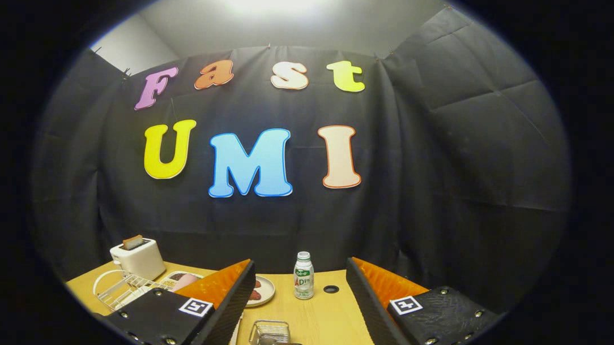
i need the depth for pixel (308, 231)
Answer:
approx. 70.1 centimetres
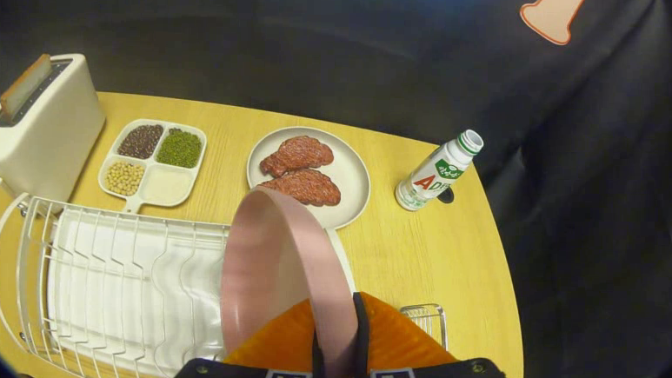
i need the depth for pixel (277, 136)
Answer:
approx. 46.6 centimetres
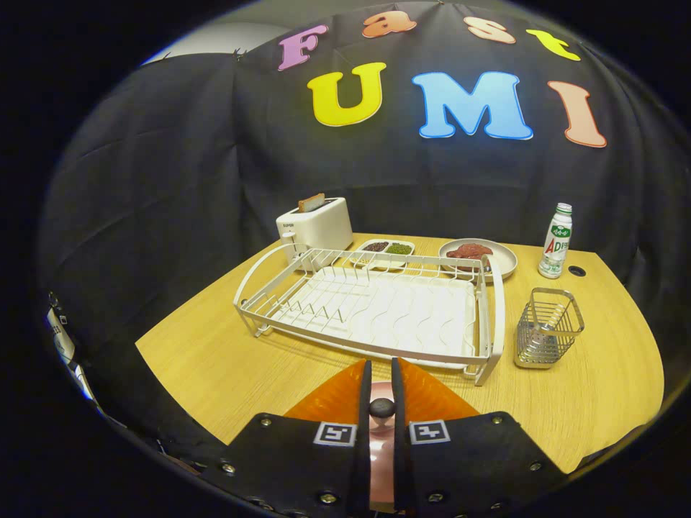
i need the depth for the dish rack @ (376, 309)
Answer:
approx. 42.0 centimetres
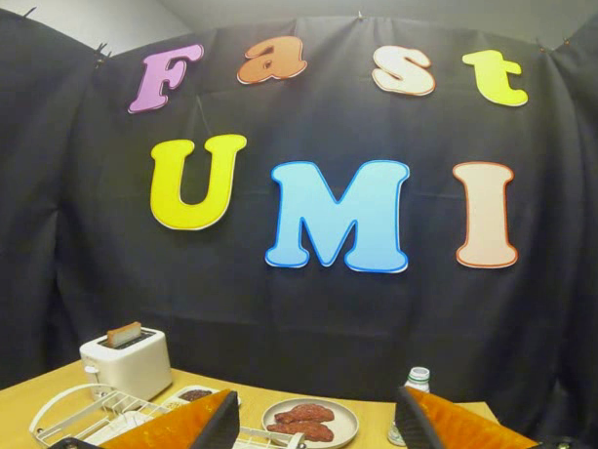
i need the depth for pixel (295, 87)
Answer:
approx. 84.2 centimetres
